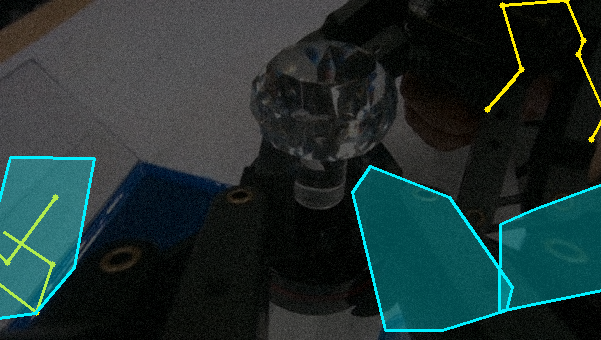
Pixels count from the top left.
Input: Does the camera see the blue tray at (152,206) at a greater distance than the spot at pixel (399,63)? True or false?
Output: True
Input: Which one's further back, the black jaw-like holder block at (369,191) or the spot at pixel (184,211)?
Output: The spot at pixel (184,211)
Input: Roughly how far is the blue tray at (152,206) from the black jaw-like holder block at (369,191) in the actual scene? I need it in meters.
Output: 0.163 meters
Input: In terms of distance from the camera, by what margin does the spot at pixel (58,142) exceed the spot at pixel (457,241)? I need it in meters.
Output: 0.190 meters
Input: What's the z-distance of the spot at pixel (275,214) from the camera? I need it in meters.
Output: 0.086 meters
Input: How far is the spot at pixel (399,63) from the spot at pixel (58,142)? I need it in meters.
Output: 0.274 meters
